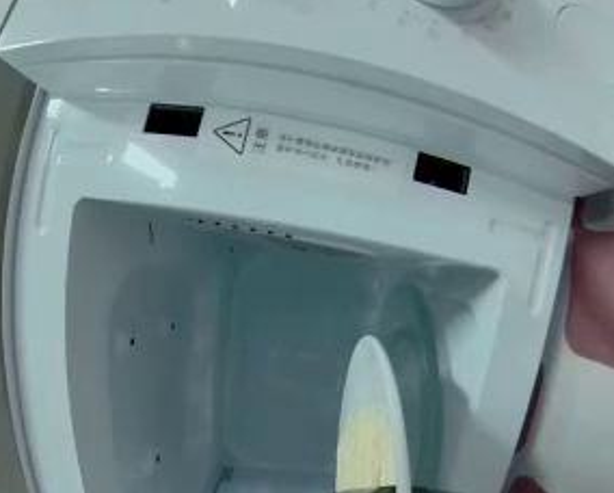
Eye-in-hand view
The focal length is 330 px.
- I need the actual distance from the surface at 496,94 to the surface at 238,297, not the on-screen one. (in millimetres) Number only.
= 334
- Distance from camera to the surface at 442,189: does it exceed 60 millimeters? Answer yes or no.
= Yes
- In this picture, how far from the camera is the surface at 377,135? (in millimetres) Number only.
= 123
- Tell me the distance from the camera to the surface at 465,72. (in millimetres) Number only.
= 91
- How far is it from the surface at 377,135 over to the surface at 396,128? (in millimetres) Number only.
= 8
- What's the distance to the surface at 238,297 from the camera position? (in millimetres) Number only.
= 378
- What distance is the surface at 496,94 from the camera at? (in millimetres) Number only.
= 90
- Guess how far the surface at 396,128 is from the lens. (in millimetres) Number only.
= 117
